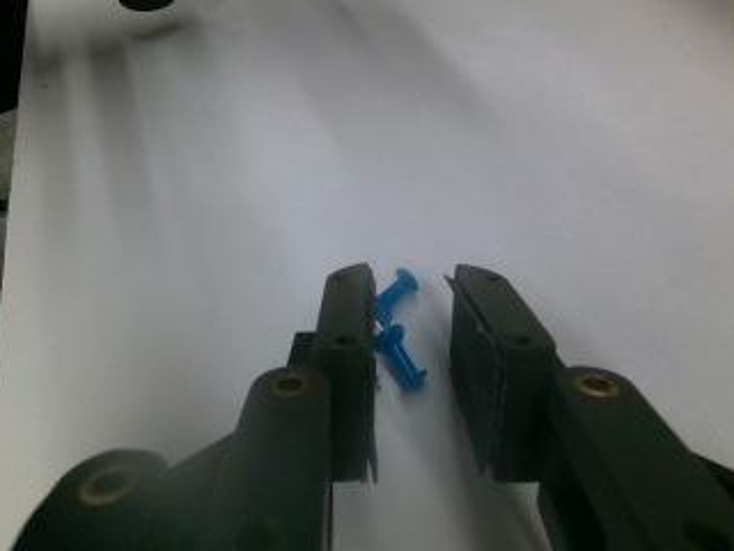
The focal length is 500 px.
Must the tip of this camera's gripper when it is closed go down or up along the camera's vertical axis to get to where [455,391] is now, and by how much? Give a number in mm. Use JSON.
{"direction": "down", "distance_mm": 19}

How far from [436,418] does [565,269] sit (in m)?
0.049

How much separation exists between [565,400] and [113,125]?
176 millimetres

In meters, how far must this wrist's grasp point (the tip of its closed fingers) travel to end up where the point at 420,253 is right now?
0.022

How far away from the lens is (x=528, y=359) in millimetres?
67

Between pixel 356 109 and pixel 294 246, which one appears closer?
pixel 294 246

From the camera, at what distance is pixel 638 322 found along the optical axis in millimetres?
113

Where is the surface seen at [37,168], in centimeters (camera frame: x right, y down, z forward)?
(-11.2, -3.6, 16.9)

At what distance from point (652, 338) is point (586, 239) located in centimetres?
2.9

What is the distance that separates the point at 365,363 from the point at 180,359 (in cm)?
6.9

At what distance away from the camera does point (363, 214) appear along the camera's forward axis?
140 millimetres

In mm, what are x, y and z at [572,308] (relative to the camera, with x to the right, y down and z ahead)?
(48, 8, 117)

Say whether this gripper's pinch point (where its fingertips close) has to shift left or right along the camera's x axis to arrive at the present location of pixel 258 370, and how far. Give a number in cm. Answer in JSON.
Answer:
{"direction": "left", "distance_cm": 3.5}

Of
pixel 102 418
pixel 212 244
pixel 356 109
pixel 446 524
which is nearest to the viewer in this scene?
pixel 446 524

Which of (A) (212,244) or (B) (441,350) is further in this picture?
(A) (212,244)

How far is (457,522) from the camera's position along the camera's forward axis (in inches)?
3.79

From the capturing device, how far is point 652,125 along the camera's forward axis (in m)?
0.143

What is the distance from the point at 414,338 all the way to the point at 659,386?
5.3 cm

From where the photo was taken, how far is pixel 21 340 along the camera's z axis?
132mm

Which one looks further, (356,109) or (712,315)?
(356,109)

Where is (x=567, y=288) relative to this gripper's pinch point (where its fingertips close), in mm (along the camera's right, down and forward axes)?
(39, -3, 7)

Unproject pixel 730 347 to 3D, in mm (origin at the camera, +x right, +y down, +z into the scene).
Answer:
(79, 16, 107)

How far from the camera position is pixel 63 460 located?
0.113m

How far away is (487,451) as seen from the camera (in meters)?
0.074

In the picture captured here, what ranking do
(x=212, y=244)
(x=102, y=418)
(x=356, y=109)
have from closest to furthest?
(x=102, y=418)
(x=212, y=244)
(x=356, y=109)

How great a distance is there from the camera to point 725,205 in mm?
126

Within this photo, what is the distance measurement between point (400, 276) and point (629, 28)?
12.4cm
